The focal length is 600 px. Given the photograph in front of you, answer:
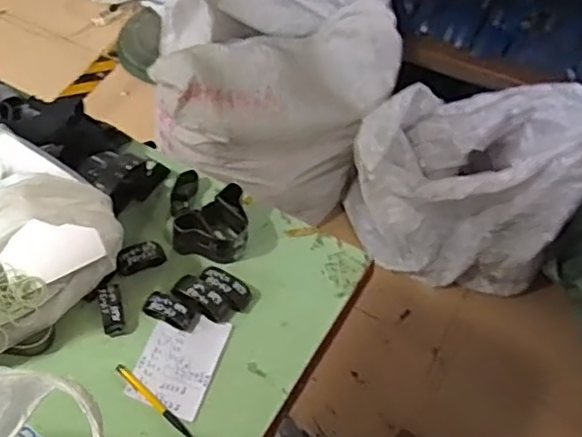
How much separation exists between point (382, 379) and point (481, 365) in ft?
0.821

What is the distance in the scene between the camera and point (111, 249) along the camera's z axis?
771mm

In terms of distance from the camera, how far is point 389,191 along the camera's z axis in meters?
1.606

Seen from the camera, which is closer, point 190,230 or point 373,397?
point 190,230

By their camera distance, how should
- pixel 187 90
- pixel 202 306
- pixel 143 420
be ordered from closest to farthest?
1. pixel 143 420
2. pixel 202 306
3. pixel 187 90

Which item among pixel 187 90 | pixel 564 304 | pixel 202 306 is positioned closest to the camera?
pixel 202 306

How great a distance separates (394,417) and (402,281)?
366mm

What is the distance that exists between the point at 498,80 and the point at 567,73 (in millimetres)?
138

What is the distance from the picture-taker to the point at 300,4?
65.33 inches

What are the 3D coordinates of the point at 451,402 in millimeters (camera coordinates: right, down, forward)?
(398, 489, 1687)

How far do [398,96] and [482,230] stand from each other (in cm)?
42.3

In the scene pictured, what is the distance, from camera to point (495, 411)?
1.656 m

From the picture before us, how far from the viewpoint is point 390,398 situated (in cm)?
164.4

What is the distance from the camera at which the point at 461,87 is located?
1.742 m

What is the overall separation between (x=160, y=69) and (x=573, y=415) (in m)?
1.337

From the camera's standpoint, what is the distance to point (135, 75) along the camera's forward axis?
218.4cm

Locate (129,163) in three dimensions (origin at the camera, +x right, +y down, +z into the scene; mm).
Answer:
(-249, -85, 895)

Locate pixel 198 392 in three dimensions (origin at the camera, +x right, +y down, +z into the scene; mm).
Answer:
(-124, 233, 776)

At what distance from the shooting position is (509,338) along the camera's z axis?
1.714m

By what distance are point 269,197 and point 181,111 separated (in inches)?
13.68

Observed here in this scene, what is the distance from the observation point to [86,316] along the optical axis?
81.7 centimetres

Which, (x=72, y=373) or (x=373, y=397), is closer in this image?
(x=72, y=373)

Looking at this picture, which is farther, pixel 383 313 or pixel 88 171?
pixel 383 313
